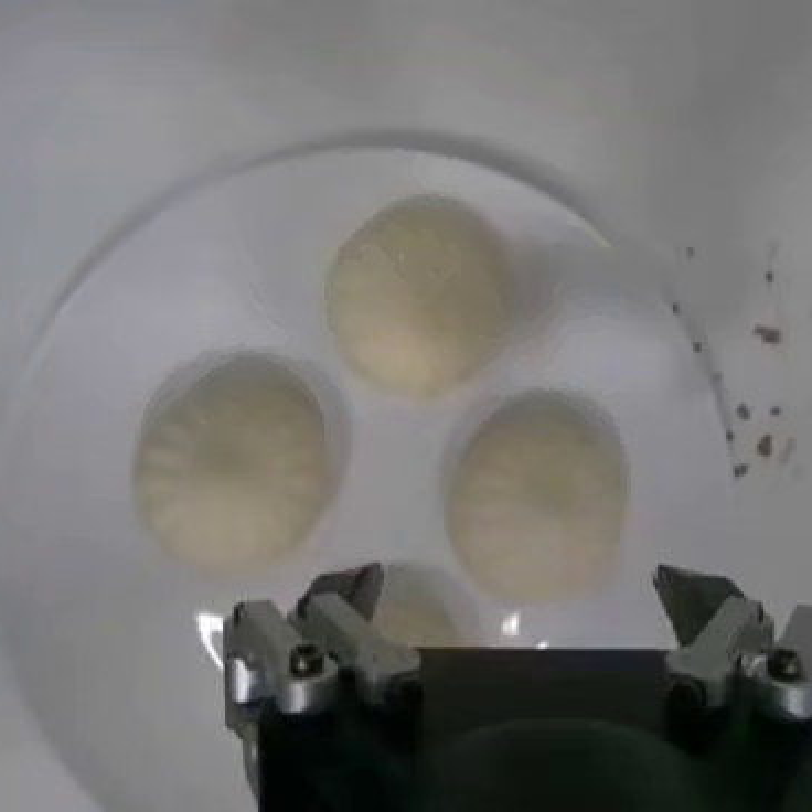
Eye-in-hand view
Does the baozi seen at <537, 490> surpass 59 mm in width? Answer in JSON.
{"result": true}
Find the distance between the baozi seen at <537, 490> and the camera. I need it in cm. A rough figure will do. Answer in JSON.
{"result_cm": 33}
